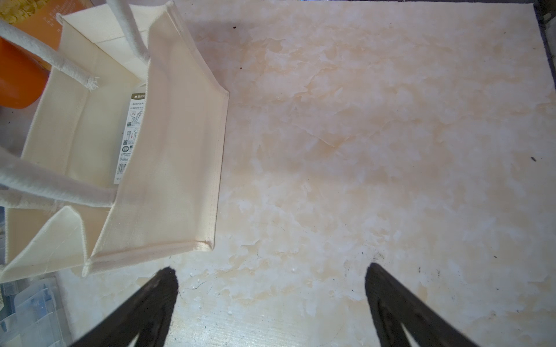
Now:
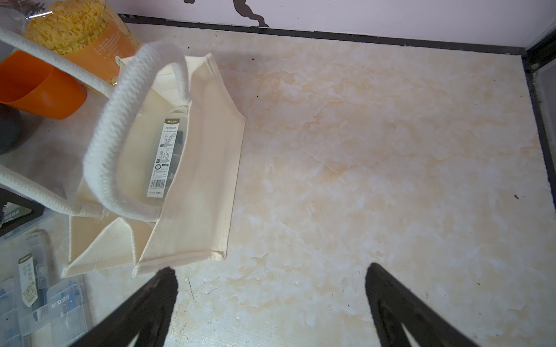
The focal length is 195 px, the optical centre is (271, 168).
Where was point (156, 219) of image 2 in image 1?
[110, 204]
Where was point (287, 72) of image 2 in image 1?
[272, 39]
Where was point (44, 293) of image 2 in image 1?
[11, 300]
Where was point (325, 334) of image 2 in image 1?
[327, 323]
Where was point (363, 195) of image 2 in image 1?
[364, 169]
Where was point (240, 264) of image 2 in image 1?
[230, 254]
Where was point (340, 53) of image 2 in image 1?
[331, 14]
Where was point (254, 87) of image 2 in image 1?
[237, 58]
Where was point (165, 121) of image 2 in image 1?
[132, 96]
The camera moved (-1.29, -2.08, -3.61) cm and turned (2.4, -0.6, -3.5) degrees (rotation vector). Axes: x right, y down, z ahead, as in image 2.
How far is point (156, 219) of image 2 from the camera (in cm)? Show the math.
In image 1: (110, 204)
Lens distortion: small
Corrected for the turn = (110, 204) rotated by (-2.4, 0.6, 3.5) degrees = (110, 202)
Shift in x = 110 - 156 = -46 px
Pixels from centre = 110 - 271 = -161 px
Depth = (focal length · move right - pixels from centre · move ahead) / shift = (195 · (-1.29) - (-161) · (-3.61)) / (-46) = (-251.55 - 581.21) / (-46) = -832.76 / (-46) = 18.1 cm
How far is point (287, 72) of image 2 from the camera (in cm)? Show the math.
In image 1: (272, 39)
Lens distortion: small, but non-square pixels can throw off triangulation
Estimated depth ≈ 40.6 cm
